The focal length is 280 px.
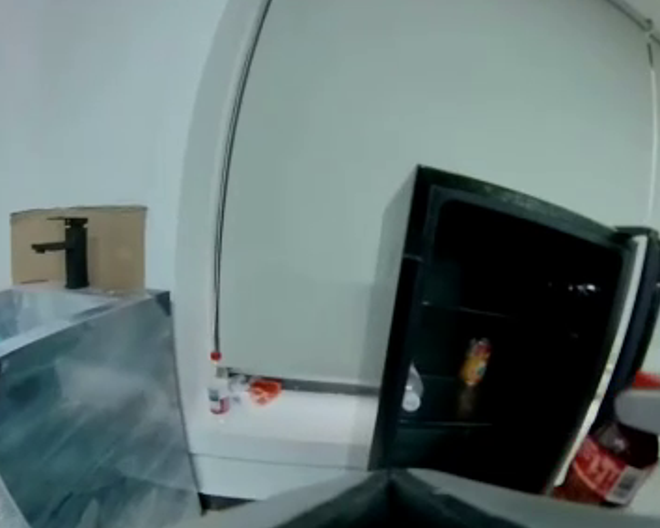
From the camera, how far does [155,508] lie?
0.506 meters

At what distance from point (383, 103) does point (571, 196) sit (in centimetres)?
78.1

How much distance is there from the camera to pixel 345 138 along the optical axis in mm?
889

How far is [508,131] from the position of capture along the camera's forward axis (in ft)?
2.818

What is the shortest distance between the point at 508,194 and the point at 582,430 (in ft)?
1.416

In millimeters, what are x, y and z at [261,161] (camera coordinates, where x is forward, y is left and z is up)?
(901, 215, 325)

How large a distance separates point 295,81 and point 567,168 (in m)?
1.013

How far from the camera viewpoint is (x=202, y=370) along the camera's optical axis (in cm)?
83.4

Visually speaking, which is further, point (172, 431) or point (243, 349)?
point (243, 349)

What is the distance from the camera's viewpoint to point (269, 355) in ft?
3.145

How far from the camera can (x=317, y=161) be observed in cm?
89.8

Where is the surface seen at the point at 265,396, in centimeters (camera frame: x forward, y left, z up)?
(95.2, 25.1, -47.3)

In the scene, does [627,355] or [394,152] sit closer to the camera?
[627,355]

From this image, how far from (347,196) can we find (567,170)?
2.786ft

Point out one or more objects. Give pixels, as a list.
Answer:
- bottle [601, 461]

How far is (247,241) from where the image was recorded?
3.033 ft

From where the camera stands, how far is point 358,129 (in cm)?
88.5

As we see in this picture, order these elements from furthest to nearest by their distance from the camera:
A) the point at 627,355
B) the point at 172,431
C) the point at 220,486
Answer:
the point at 220,486, the point at 172,431, the point at 627,355
